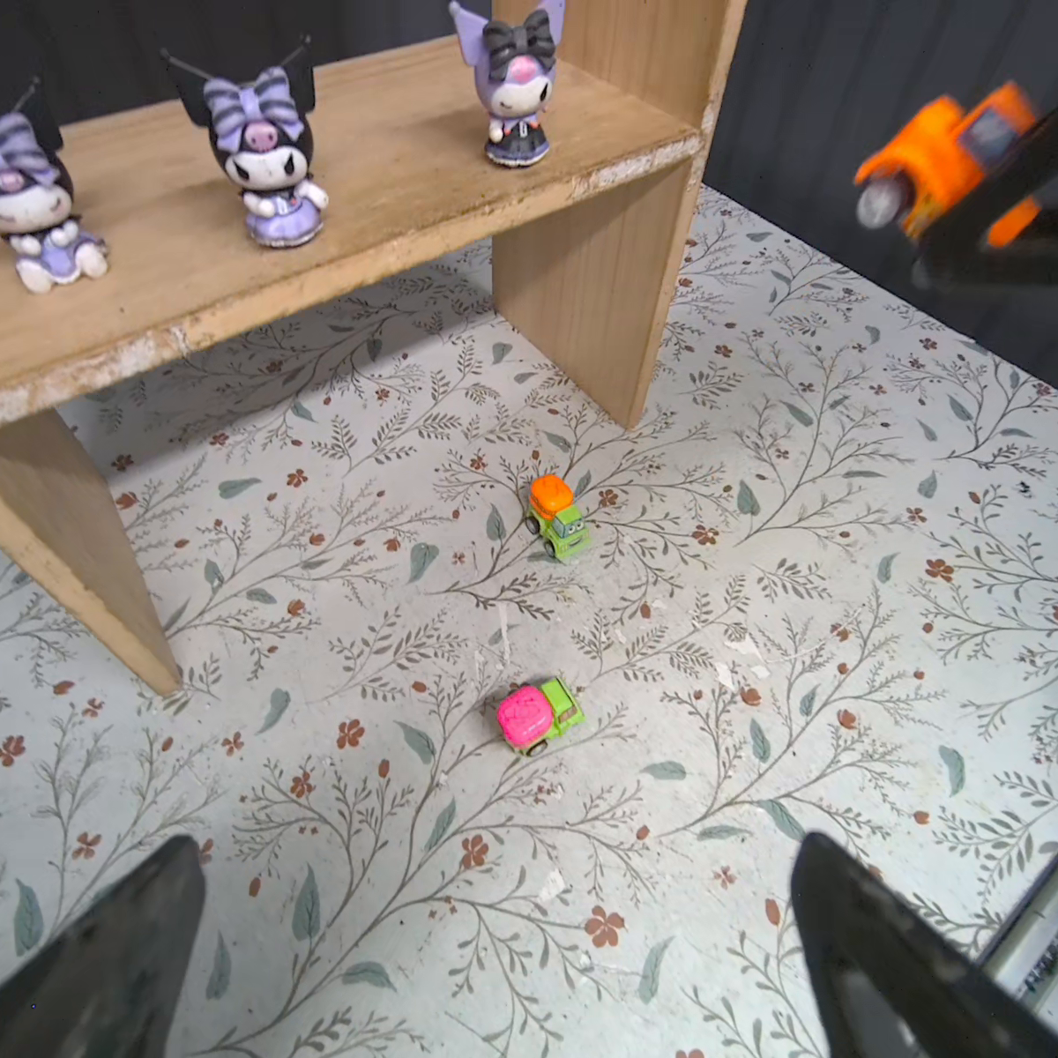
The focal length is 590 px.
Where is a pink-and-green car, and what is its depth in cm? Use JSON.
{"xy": [539, 714], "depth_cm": 32.8}
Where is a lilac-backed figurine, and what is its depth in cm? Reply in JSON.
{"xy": [510, 53], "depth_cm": 25.6}
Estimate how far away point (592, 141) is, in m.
0.316
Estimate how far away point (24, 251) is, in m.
0.226
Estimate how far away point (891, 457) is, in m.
0.482
